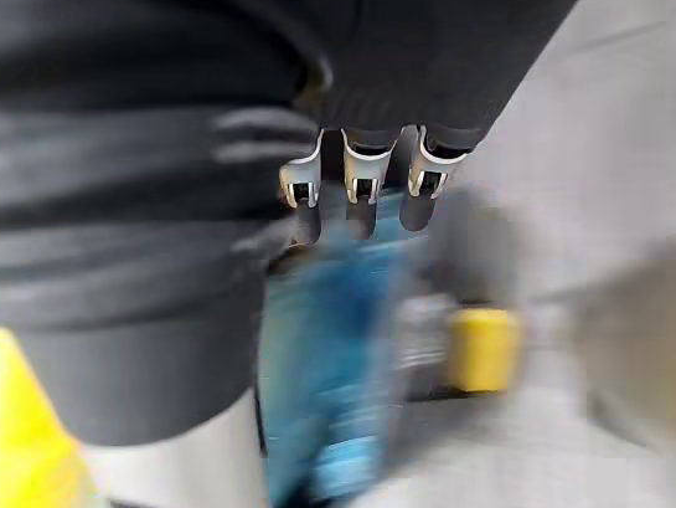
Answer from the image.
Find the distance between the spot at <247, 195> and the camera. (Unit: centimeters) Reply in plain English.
The camera is separated from the spot at <247, 195> by 5.5 centimeters.

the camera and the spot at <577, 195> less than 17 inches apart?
no

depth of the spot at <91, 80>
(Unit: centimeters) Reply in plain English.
The spot at <91, 80> is at a depth of 3.9 centimeters.

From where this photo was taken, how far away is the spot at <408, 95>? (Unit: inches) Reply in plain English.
From where the picture was taken, the spot at <408, 95> is about 2.8 inches away.

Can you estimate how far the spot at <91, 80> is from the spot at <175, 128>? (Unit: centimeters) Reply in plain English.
The 3D distance between the spot at <175, 128> and the spot at <91, 80> comes to 0.9 centimeters.

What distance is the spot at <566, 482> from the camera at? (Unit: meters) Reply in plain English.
The z-distance from the camera to the spot at <566, 482> is 0.483 meters.

